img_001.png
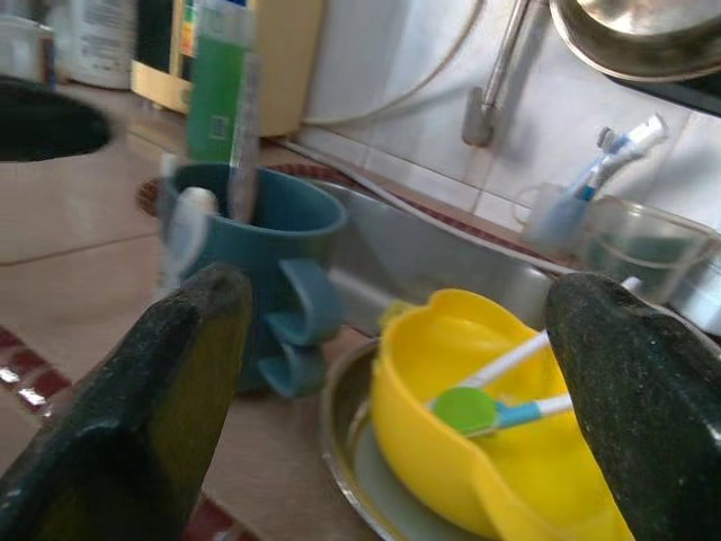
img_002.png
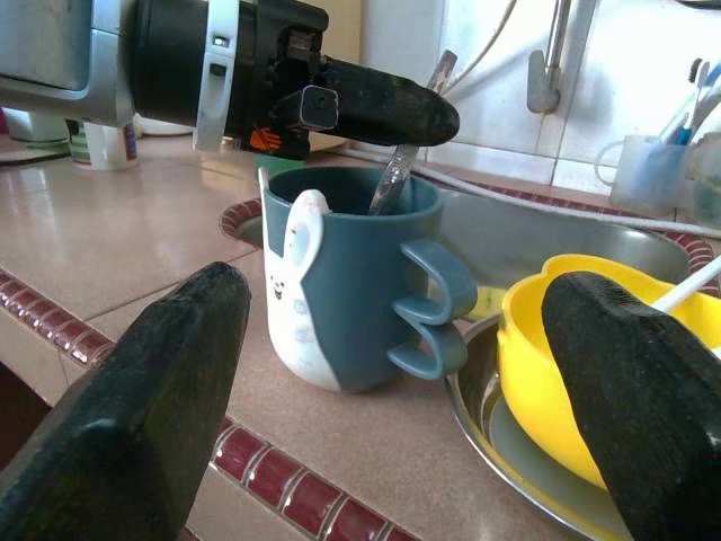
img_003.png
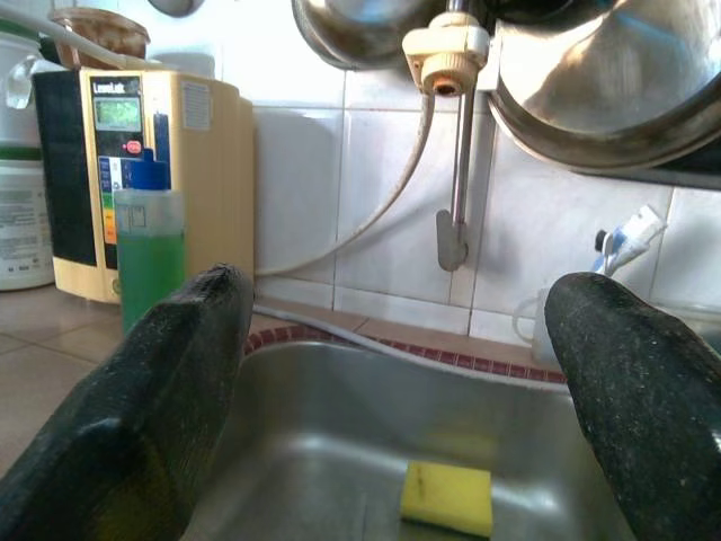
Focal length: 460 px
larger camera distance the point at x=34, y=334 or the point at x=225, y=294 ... point at x=34, y=334
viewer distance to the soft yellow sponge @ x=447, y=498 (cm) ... 48
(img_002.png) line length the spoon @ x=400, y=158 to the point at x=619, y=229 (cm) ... 40
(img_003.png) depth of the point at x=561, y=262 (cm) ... 53
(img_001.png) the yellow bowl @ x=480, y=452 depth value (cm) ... 14
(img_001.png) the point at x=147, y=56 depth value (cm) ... 65
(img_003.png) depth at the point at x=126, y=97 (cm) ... 48
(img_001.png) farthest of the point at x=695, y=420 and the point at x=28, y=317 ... point at x=28, y=317
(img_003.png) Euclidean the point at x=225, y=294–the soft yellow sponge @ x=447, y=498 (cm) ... 48
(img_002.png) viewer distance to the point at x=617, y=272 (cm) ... 23
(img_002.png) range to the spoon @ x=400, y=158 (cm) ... 21
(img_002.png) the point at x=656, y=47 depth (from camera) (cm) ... 51
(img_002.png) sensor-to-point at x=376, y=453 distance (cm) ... 19
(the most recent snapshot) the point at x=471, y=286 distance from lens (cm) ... 57
